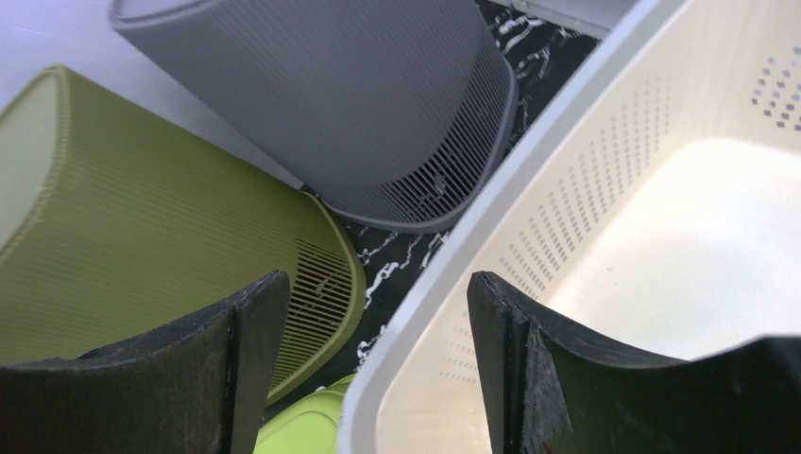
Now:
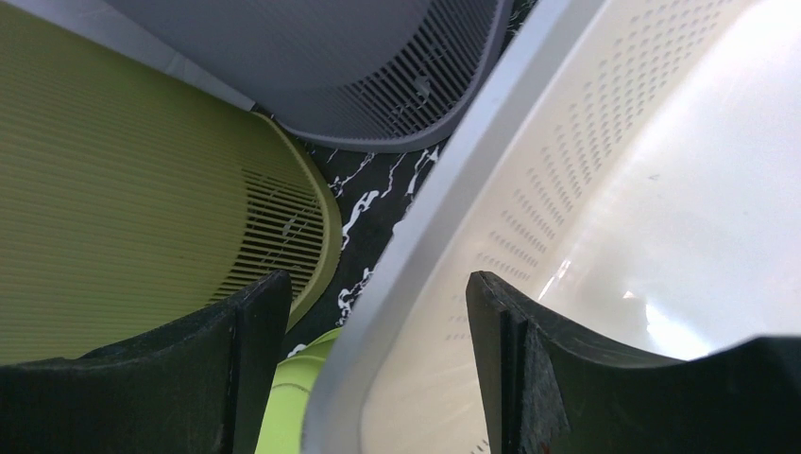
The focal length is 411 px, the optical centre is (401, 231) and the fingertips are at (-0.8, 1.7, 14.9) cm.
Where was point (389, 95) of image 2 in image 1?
[412, 191]
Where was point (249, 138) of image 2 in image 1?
[300, 213]
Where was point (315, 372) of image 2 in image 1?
[335, 403]
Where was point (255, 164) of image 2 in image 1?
[300, 232]
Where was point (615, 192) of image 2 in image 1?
[580, 278]
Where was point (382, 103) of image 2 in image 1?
[405, 196]
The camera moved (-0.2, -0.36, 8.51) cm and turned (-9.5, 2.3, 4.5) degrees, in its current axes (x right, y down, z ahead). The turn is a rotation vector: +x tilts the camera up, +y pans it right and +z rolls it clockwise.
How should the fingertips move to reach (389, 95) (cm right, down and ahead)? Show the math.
Same point in image 1: (412, 191)
Lens distortion: small, but the parallax is too slight for a reliable depth
Depth ≈ 29.0 cm
Right of the camera = (x − centre x) × depth ÷ focal length = (389 − 401) × 29.0 ÷ 411 = -0.8 cm
Down from the camera = (y − centre y) × depth ÷ focal length = (95 − 231) × 29.0 ÷ 411 = -9.6 cm
Offset = (right, down, depth) − fingertips = (-0.8, -9.6, 29.0) − (-0.8, 1.7, 14.9) = (0.0, -11.3, 14.1) cm
Between the fingers? no
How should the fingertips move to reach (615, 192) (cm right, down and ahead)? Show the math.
Same point in image 1: (580, 278)
Lens distortion: small
Corrected for the turn = (580, 278) rotated by (9.5, -2.3, -4.5) degrees = (561, 196)
Parallax in x = 561 − 615 = -54 px
Pixels from centre = 561 − 401 = 160 px
Depth = (focal length × move right − pixels from centre × move ahead) ÷ parallax = (411 × (-0.2) − 160 × 8.51) ÷ (-54) = (-82.2 − 1361.6) ÷ (-54) = -1443.8 ÷ (-54) = 26.7 cm
Right of the camera = (x − centre x) × depth ÷ focal length = (615 − 401) × 26.7 ÷ 411 = 13.9 cm
Down from the camera = (y − centre y) × depth ÷ focal length = (192 − 231) × 26.7 ÷ 411 = -2.5 cm
Offset = (right, down, depth) − fingertips = (13.9, -2.5, 26.7) − (-0.8, 1.7, 14.9) = (14.7, -4.2, 11.8) cm
Between the fingers? no
